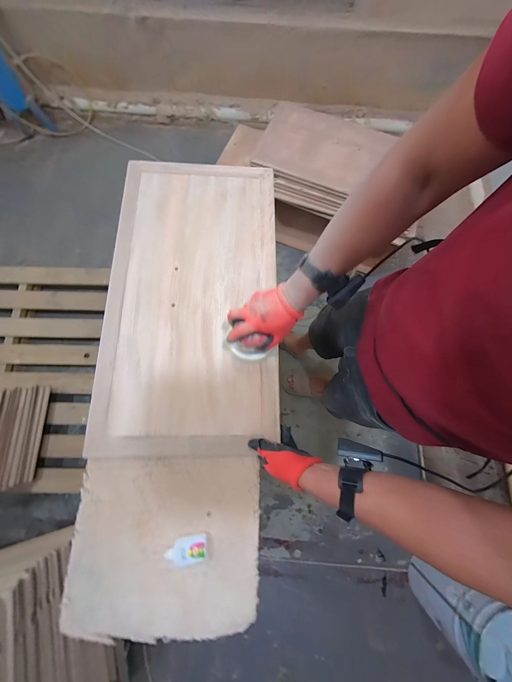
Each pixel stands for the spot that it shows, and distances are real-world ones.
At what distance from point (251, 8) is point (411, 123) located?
1134 millimetres

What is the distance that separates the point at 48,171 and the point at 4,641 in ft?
6.927

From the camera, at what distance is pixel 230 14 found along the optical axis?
122.2 cm

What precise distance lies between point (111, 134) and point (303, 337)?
6.200 feet

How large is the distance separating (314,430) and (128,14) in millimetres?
2471

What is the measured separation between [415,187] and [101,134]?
214.9cm

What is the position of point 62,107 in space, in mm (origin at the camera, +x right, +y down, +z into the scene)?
(-1260, -1520, 1512)

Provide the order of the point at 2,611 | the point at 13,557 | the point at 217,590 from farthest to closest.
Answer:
the point at 13,557 > the point at 2,611 > the point at 217,590

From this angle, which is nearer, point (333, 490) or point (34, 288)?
point (333, 490)

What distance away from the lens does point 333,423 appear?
1235 mm

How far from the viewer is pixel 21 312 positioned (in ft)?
4.056

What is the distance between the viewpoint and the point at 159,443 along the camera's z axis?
1.556ft

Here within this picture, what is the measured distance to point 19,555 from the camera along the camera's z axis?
82.6 centimetres

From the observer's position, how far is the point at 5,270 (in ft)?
4.174

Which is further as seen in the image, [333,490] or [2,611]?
[2,611]

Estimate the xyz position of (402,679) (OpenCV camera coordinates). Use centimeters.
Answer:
(62.3, 144.4, 99.1)

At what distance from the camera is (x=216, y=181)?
0.639 meters

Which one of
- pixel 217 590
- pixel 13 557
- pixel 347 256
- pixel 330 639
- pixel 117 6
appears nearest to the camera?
pixel 347 256

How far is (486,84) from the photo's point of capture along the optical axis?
180 millimetres

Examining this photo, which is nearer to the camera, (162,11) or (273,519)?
(273,519)

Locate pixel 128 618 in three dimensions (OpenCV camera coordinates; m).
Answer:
(-0.229, 0.500, 0.419)

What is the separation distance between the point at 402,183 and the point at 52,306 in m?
1.607

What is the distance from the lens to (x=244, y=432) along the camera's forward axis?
492mm
